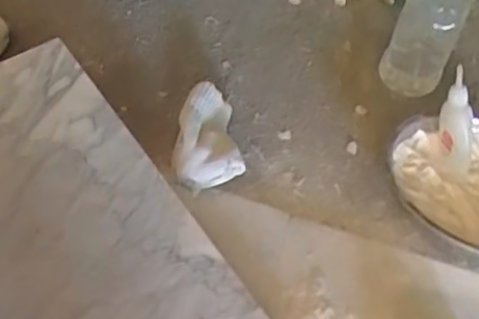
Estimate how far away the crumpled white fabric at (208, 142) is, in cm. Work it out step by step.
Opposite edges: (208, 81), (208, 189)
True span ≈ 10.2 cm
Span in pixels = 189 - 81 = 108 px
Focal length ≈ 610 px
Depth = focal length * true span / span in pixels = 610 * 10.2 / 108 = 57.6 cm
